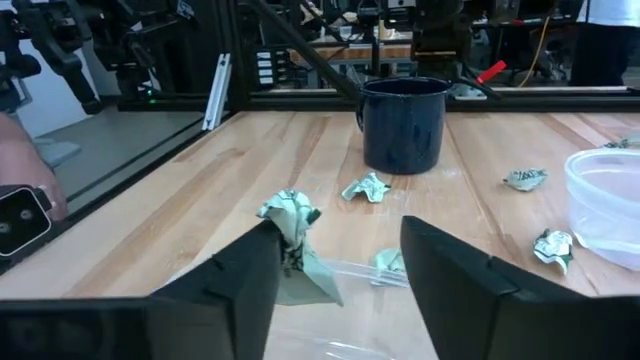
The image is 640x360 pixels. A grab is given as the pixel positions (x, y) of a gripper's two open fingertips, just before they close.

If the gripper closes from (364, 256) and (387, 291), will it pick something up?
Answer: Yes

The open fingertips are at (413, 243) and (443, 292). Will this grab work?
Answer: No

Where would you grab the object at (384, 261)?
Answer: [[360, 265], [415, 276]]

